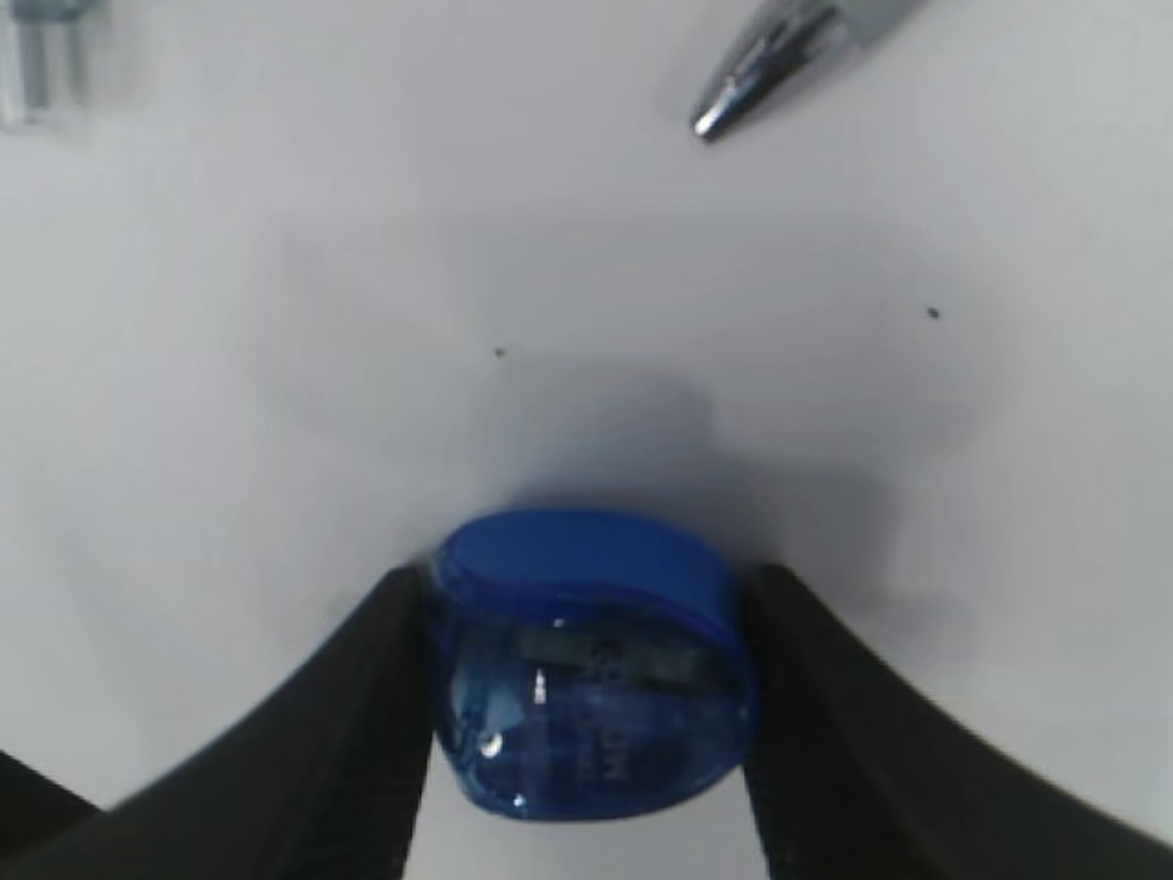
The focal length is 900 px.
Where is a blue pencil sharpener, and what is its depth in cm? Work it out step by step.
Location: (592, 666)
Opposite edges: (431, 670), (746, 657)
Size in the image = √((746 - 431)² + (670 - 657)²) = 315 px
Physical size ≈ 3.7 cm
Depth = focal length × physical size / size in the image = 900 × 3.7 / 315 = 10.6 cm
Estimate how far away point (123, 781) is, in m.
0.14
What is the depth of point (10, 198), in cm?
10.0
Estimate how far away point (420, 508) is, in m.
0.12
